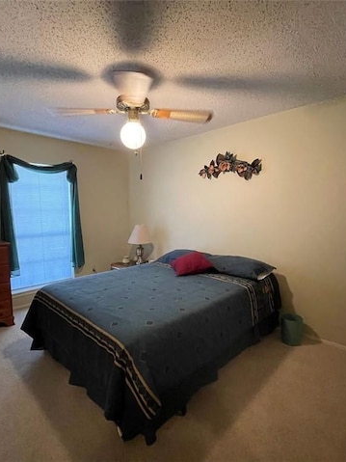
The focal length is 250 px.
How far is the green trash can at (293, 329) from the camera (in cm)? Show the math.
Edge pixels: (291, 313), (291, 346)
Actual size ≈ 31.9 cm
Size in the image = 346 - 313 = 33 px
Depth = focal length * actual size / size in the image = 250 * 31.9 / 33 = 241.7 cm
